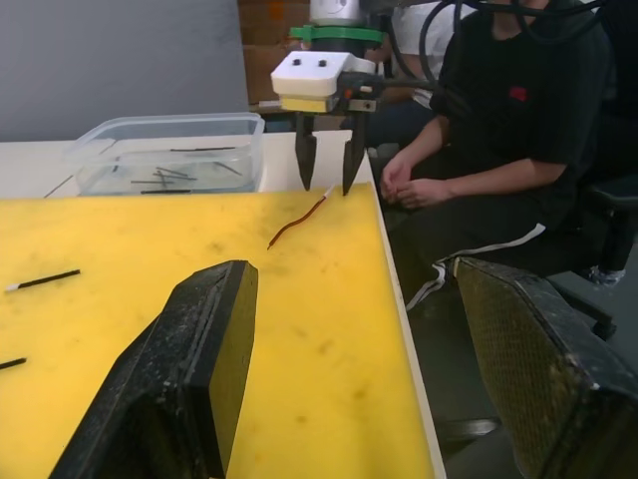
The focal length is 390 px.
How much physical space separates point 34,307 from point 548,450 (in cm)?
30.3

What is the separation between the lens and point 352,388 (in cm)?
20.0

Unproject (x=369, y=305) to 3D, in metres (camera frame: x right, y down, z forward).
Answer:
(0.032, 0.042, 0.255)

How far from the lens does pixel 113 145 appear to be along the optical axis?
45.5 cm

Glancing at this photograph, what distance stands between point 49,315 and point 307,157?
236mm

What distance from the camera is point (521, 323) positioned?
0.07m

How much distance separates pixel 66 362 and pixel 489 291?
0.767 ft

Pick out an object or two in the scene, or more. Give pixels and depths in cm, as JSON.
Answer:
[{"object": "person", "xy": [517, 131], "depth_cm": 84.6}]

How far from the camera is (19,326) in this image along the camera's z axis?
0.24 meters

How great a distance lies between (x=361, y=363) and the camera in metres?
0.21

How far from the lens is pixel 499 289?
0.08m

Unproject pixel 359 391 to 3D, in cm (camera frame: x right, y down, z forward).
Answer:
(2.0, 7.6, 19.8)

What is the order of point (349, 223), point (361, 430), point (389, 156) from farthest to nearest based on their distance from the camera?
point (389, 156), point (349, 223), point (361, 430)

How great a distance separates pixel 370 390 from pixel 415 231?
690 mm

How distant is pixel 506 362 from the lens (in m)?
0.07

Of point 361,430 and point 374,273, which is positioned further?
point 374,273

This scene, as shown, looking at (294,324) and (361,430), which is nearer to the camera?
(361,430)

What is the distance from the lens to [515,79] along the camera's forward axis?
0.81 meters
